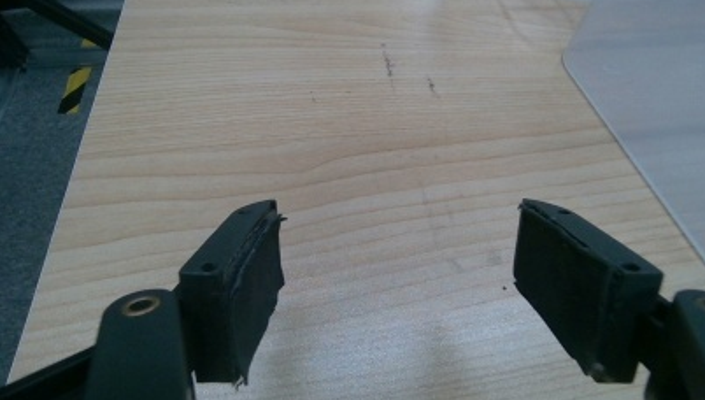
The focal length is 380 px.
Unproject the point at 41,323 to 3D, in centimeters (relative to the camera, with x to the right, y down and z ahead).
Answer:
(-9.7, 3.9, 11.8)

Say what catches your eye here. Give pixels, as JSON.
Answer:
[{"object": "clear plastic box", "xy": [662, 107]}]

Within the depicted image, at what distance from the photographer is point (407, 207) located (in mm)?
151

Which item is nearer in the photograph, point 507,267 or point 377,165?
point 507,267

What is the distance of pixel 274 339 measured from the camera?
12.0cm

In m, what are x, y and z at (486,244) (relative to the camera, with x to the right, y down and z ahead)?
(0.051, 0.017, 0.144)

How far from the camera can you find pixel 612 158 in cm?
17.3

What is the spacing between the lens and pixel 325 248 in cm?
13.9

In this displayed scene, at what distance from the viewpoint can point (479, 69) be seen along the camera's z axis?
0.675ft

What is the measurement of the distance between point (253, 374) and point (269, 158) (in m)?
0.085

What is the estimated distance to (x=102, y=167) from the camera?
0.506 feet

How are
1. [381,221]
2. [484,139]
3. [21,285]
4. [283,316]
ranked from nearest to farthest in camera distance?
[283,316] < [381,221] < [484,139] < [21,285]

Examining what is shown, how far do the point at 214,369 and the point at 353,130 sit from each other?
125 millimetres

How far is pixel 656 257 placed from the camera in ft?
0.475

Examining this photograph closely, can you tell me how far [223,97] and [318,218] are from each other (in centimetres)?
8.2

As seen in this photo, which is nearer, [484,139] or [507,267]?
[507,267]

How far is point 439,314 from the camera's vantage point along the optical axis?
0.127m

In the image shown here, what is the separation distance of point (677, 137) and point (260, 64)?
200mm
